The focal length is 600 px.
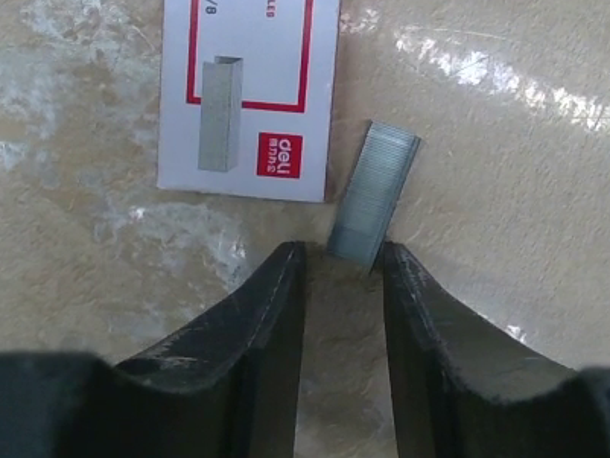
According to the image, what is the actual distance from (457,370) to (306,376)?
0.096 meters

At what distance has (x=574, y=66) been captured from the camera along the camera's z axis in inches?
5.48

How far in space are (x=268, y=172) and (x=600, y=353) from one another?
100 millimetres

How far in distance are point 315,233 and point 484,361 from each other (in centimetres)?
8.1

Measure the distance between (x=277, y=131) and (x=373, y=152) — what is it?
0.025 m

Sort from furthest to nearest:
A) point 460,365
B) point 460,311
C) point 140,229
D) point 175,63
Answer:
point 140,229 > point 175,63 > point 460,311 > point 460,365

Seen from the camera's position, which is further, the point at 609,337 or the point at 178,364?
the point at 609,337

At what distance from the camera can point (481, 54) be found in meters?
0.140

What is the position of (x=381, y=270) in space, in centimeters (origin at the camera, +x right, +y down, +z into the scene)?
(2.0, 1.0, 15.4)

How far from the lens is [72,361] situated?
36mm

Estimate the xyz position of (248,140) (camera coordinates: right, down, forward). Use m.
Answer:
(-0.013, -0.020, 0.137)

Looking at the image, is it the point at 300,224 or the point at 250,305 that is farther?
the point at 300,224

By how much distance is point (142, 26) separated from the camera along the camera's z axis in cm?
14.3

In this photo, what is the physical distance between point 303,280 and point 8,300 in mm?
80

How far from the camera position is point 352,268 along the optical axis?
0.506 feet

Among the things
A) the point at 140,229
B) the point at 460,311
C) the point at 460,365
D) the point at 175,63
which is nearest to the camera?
the point at 460,365

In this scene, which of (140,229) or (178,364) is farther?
(140,229)

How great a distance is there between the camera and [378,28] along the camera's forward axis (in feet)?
0.459

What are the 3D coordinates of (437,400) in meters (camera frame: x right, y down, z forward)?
(0.014, 0.019, 0.066)

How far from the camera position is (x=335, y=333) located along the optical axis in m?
0.159

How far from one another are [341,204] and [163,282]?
0.050 metres

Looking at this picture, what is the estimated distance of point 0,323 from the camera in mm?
163

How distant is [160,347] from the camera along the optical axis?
86mm
